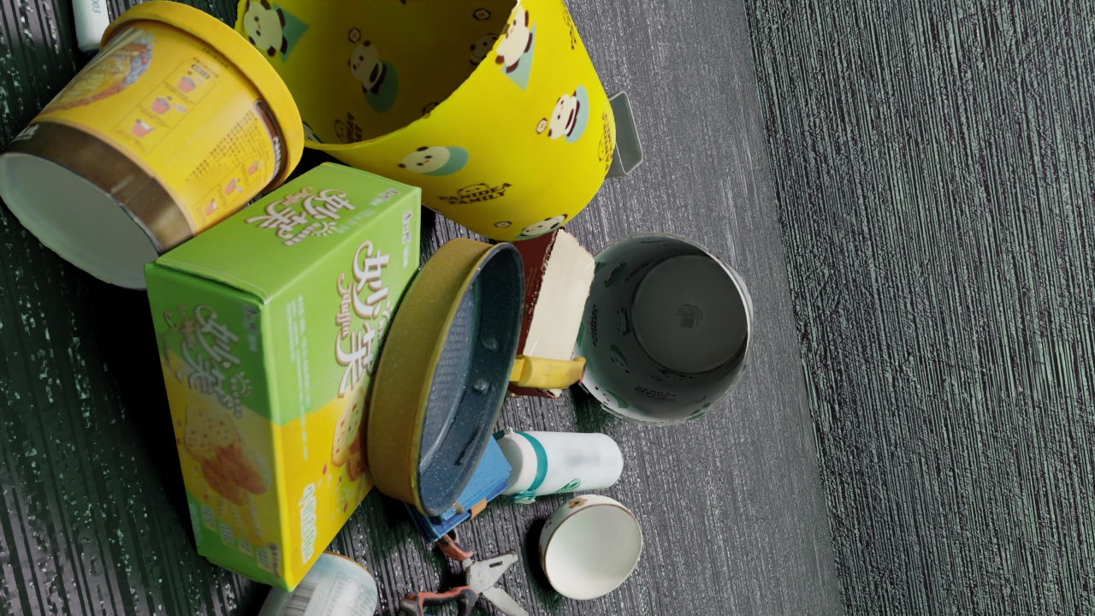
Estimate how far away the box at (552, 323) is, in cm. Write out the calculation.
Edges: (557, 230), (551, 398)
True size across the view ≈ 17.3 cm
Apparent size = √((557 − 551)² + (398 − 230)²) = 168 px
Focal length ≈ 780 px
Distance from the camera = focal length × true size / apparent size = 780 × 17.3 / 168 = 80.3 cm
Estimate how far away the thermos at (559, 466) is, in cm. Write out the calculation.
Edges: (511, 468), (622, 454)
True size across the view ≈ 11.9 cm
Apparent size = √((622 − 511)² + (468 − 454)²) = 112 px
Distance from the camera = focal length × true size / apparent size = 780 × 11.9 / 112 = 82.9 cm
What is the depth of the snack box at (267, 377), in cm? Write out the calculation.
Edges: (326, 163), (240, 575)
True size across the view ≈ 25.3 cm
Apparent size = √((326 − 240)² + (575 − 163)²) = 421 px
Distance from the camera = focal length × true size / apparent size = 780 × 25.3 / 421 = 46.9 cm
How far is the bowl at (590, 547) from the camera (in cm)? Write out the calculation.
Edges: (589, 494), (589, 599)
True size across the view ≈ 11.4 cm
Apparent size = 599 − 494 = 105 px
Distance from the camera = focal length × true size / apparent size = 780 × 11.4 / 105 = 84.7 cm
